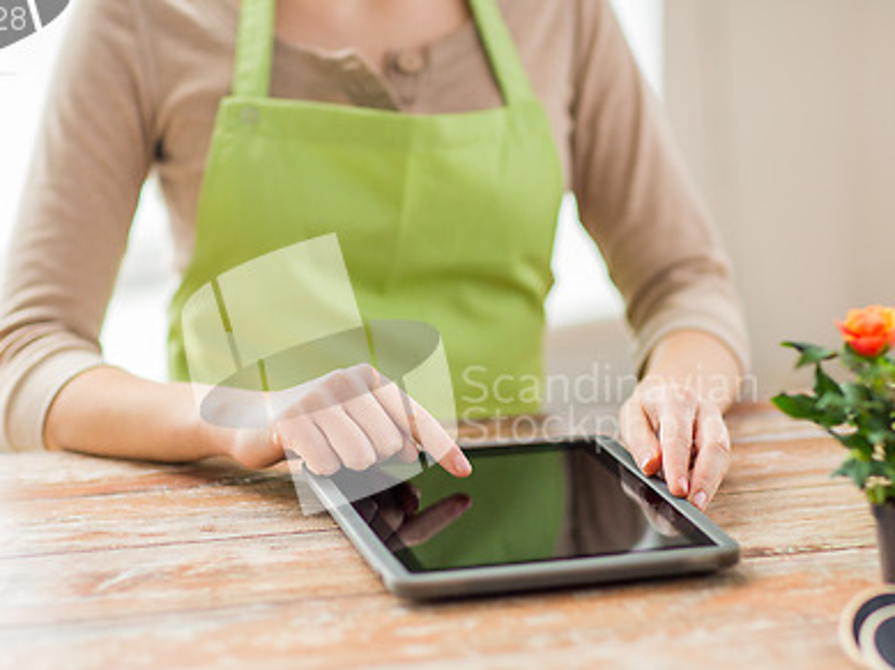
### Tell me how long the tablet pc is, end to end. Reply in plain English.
I'd guess 0.9 feet.

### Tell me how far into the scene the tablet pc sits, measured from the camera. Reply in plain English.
Its depth is about 4.1 feet.

